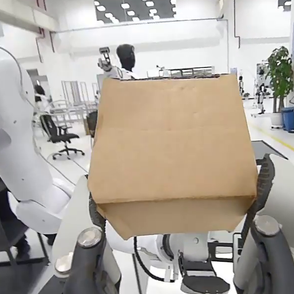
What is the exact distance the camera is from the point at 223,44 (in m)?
6.620

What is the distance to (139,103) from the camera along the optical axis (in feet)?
0.431

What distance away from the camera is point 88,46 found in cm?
694.7

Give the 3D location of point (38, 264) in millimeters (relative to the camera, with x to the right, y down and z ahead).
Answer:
(-781, 848, 1782)

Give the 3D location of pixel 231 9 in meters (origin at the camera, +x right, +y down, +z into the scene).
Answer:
(2.216, -3.682, 6.437)

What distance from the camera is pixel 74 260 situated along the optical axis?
0.083m

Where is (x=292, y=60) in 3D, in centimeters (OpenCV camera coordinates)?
(309.1, -190.4, 485.7)

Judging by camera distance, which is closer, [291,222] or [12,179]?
[291,222]

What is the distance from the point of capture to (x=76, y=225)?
99 mm

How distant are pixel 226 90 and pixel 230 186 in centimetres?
5.6

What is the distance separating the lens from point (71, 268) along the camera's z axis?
8.0 centimetres

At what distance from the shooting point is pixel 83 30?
6.888m

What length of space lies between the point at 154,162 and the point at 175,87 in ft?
0.151

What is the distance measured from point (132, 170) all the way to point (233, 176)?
45 mm

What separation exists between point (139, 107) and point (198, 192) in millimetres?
56

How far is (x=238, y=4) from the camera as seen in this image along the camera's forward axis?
6.345 m

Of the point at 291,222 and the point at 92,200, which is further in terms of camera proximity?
the point at 92,200

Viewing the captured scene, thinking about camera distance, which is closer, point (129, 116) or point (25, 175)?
point (129, 116)

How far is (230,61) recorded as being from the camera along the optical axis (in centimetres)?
664.4

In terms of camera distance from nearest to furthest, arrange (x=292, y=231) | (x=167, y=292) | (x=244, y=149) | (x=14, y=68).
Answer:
1. (x=292, y=231)
2. (x=244, y=149)
3. (x=14, y=68)
4. (x=167, y=292)

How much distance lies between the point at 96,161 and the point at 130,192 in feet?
0.076

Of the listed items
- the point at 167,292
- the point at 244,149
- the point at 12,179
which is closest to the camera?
the point at 244,149

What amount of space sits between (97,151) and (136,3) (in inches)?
296.42
